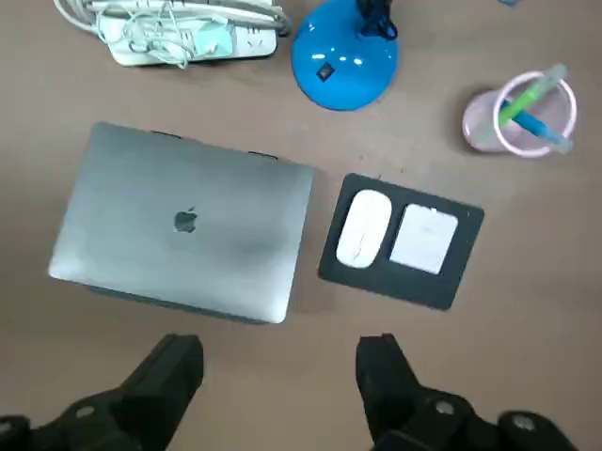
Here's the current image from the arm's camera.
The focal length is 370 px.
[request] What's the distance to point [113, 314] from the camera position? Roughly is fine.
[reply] I'd estimate 564 mm.
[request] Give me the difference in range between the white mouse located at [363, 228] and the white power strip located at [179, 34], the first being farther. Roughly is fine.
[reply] 90 mm.
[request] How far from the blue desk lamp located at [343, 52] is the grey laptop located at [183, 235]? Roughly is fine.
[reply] It's about 312 mm.
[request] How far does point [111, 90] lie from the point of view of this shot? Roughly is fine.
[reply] 494 mm, roughly.
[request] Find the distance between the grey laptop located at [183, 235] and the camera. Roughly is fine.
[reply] Depth: 468 mm.
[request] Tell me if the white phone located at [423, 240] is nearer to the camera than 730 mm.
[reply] Yep
